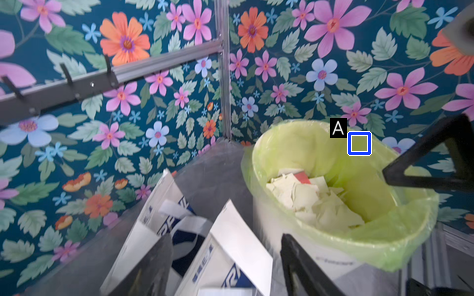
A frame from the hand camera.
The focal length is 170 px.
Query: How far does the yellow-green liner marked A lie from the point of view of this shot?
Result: 339 mm.
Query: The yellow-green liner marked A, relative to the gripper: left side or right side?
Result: Right.
